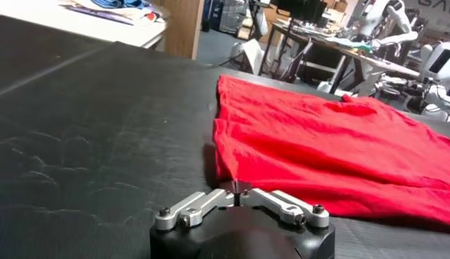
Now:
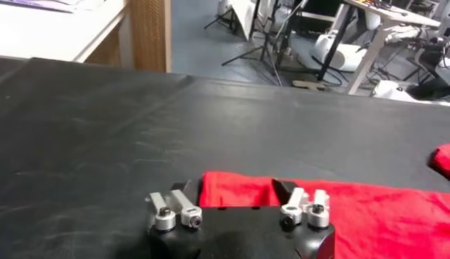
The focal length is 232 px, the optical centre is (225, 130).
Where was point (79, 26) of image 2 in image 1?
[137, 33]
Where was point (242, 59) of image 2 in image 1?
hidden
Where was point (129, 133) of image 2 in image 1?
[178, 81]
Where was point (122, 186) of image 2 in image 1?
[176, 97]
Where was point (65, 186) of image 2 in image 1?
[146, 91]
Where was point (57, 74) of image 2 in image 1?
[131, 51]
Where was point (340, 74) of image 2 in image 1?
hidden
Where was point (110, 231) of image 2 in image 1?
[172, 109]
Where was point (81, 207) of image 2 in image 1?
[156, 99]
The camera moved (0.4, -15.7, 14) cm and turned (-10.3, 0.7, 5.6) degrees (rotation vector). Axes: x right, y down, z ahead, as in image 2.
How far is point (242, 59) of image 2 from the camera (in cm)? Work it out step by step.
Same point in image 1: hidden, so can't triangulate
Estimated depth: about 237.3 cm
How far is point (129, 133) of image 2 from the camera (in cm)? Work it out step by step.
Same point in image 1: (178, 81)
Lens distortion: small
Without the rotation = (178, 81) rotated by (10.3, -0.7, -5.6) degrees = (165, 40)
Parallax in y = 40 - 133 = -93 px
Pixels from centre = 40 - 130 = -90 px
Depth = (focal length * move down - pixels from centre * move ahead) / parallax = (232 * (-15.7) - (-90) * 14) / (-93) = (-3642.4 - (-1260)) / (-93) = -2382.4 / (-93) = 25.6 cm
